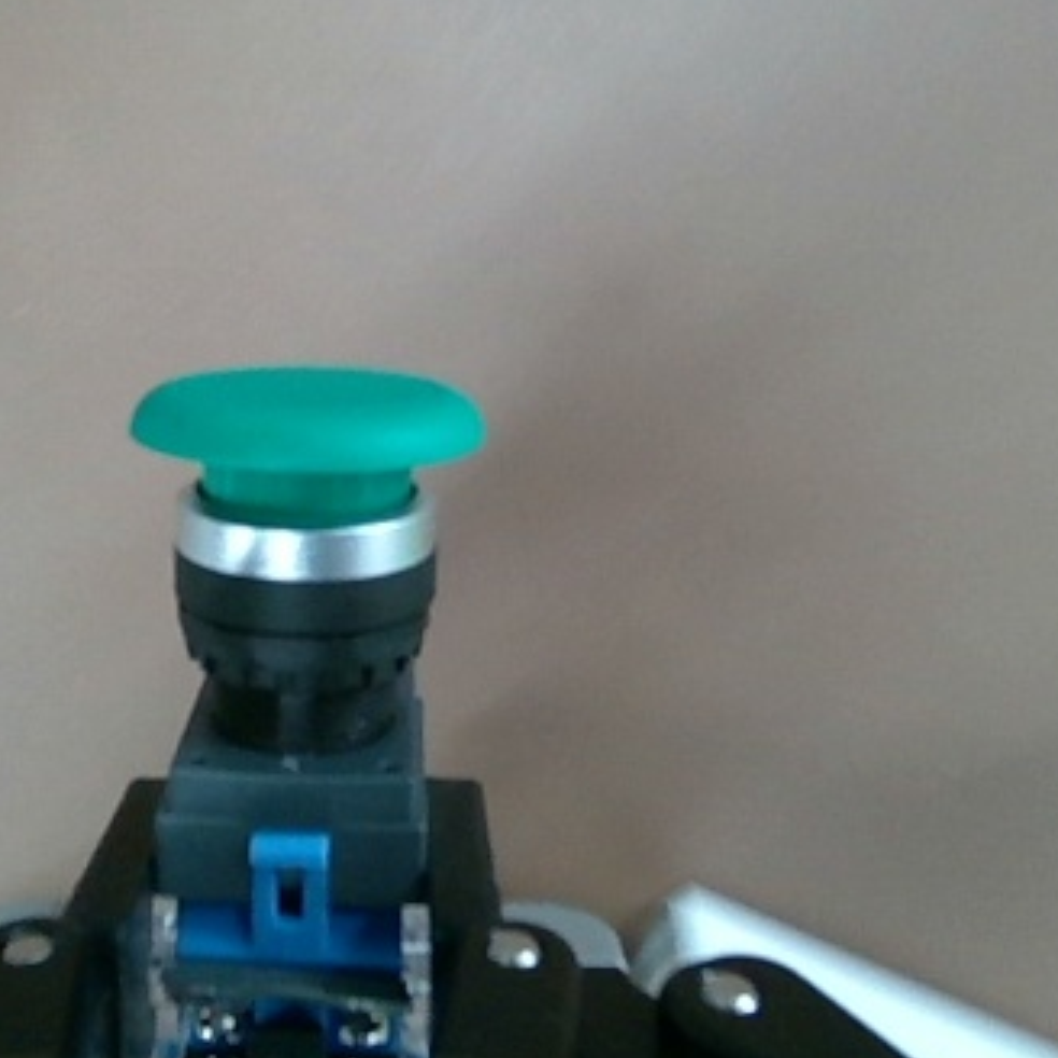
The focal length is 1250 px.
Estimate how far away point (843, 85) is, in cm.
41.5
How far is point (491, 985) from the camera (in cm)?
11.2
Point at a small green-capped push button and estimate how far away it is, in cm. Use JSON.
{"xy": [301, 446], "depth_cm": 12.9}
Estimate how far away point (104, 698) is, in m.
0.501
